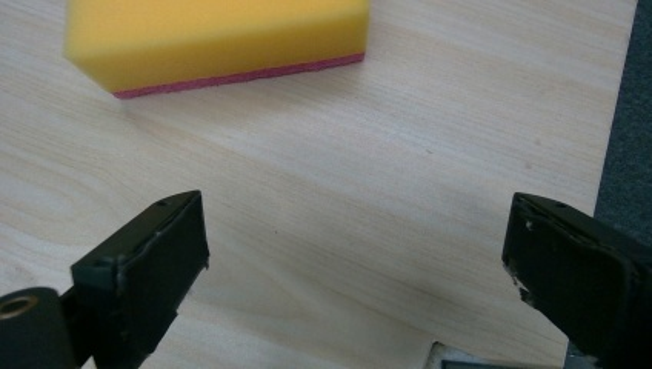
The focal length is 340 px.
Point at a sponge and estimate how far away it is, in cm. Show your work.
Location: (214, 39)
Edges: (65, 49), (365, 49)
Apparent size = 365 - 65 = 300 px
Physical size ~ 10.9 cm
Distance from the camera = focal length * physical size / apparent size = 340 * 10.9 / 300 = 12.4 cm
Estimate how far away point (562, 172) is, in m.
0.132
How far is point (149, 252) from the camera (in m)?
0.067
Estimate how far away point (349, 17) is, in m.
0.117
